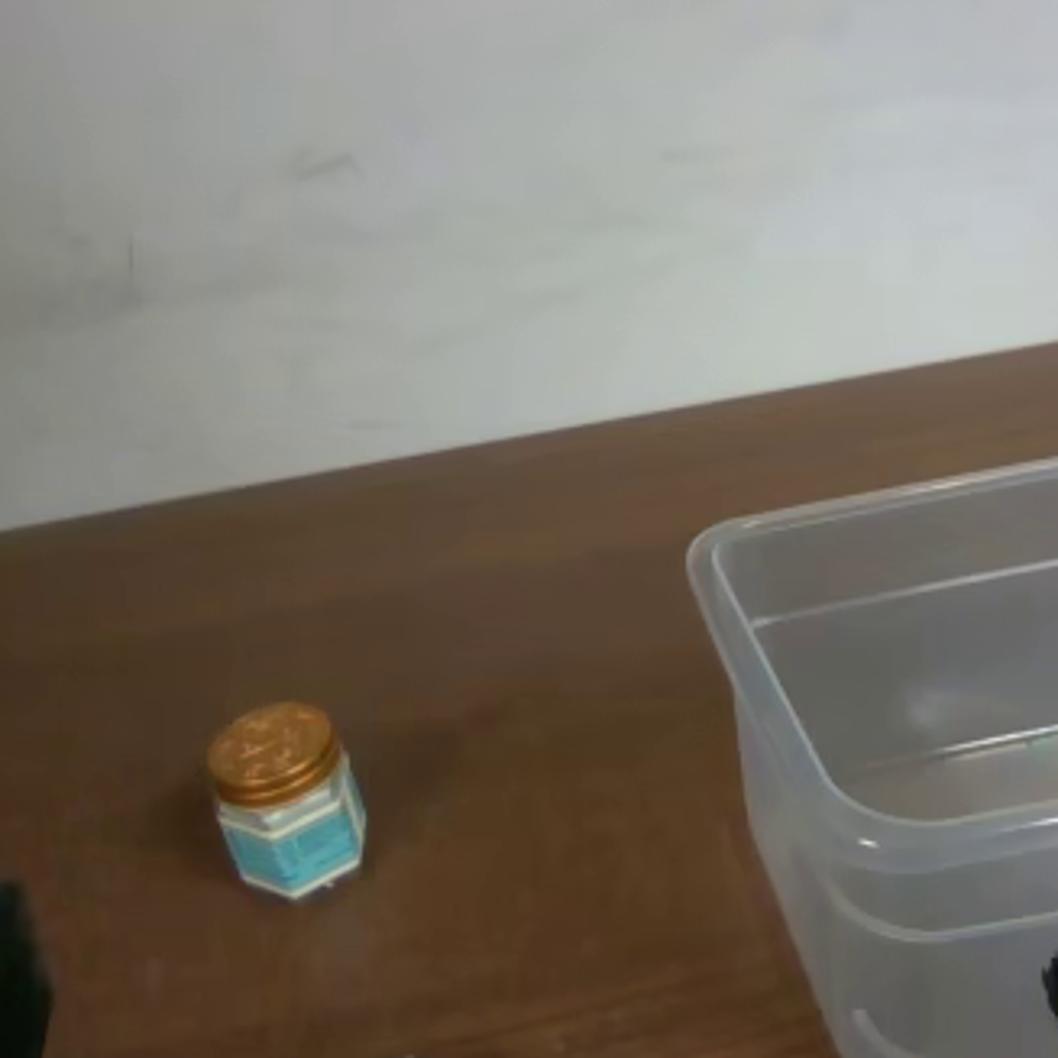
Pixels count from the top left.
How wide is the jar from the gripper's point of view?
[A] 18 cm
[B] 37 cm
[C] 4 cm
[D] 9 cm
C

Estimate the actual length of the jar. Round it.
6 cm.

